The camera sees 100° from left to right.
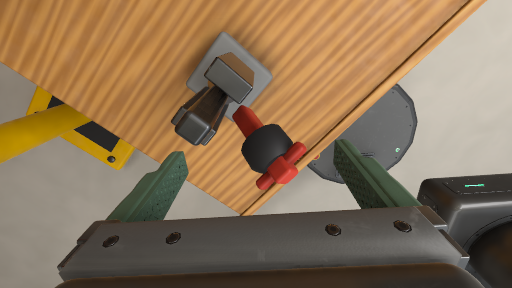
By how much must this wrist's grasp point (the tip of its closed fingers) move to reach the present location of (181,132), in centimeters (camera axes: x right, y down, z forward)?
(-6.2, -1.9, 1.1)

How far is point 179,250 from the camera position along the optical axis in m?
0.065

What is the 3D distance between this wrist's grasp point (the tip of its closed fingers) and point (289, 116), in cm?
33.1

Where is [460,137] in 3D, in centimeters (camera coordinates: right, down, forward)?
(122.9, -3.9, 130.3)

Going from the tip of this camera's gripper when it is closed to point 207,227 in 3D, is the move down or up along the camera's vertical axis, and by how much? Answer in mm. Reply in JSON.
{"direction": "down", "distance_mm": 18}

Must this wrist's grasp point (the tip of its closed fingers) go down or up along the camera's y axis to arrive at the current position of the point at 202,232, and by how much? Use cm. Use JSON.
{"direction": "down", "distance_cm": 1.9}

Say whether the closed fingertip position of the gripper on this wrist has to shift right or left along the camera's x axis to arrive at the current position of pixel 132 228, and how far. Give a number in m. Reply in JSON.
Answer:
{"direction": "left", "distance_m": 0.045}

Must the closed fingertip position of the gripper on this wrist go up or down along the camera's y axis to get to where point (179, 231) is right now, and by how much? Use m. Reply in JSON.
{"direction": "down", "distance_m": 0.019}

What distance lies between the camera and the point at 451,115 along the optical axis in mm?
1245

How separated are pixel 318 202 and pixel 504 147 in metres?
1.169

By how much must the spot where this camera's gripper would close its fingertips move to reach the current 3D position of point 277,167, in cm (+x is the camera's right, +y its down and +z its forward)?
(2.2, 1.6, 7.7)

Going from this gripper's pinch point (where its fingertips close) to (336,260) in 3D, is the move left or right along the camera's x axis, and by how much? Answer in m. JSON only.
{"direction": "right", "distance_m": 0.019}

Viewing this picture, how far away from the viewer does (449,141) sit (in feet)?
4.313

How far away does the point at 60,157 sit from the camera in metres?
1.378

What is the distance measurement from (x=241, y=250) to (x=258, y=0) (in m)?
0.433

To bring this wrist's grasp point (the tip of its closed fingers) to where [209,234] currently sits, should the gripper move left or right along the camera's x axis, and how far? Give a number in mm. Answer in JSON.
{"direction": "left", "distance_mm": 17}

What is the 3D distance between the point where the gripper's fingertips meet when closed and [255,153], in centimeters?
7.7

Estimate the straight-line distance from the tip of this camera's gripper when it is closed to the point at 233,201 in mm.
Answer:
444

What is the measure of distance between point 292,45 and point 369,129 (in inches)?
30.19

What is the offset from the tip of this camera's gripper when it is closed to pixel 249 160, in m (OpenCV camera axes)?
(-0.010, 0.009, 0.087)
